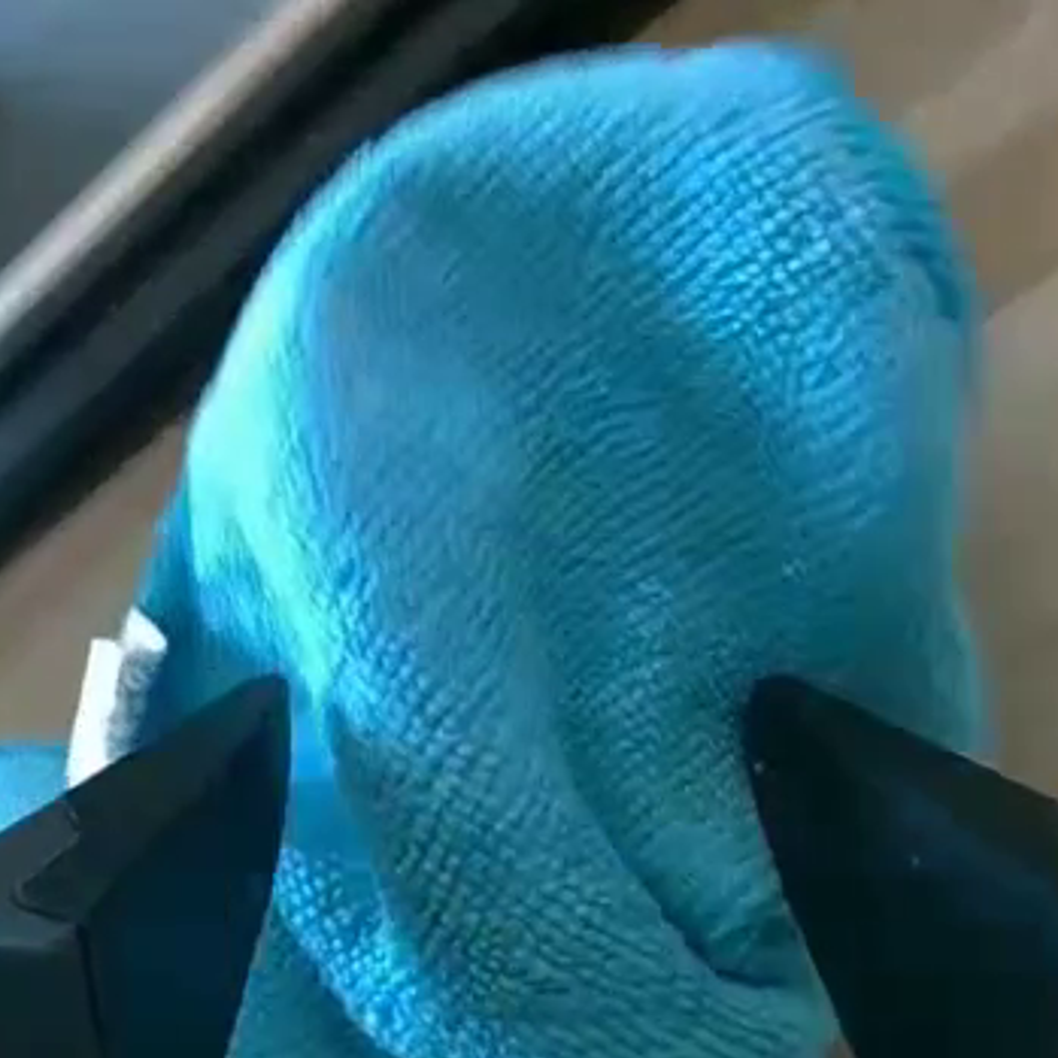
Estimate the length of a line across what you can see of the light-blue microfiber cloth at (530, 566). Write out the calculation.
True span ≈ 8.6 cm
Endpoints: (153, 566), (953, 566)
Span in pixels = 953 − 153 = 800 px
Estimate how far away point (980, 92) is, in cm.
10.7
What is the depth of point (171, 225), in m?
0.134
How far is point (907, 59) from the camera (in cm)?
11.0
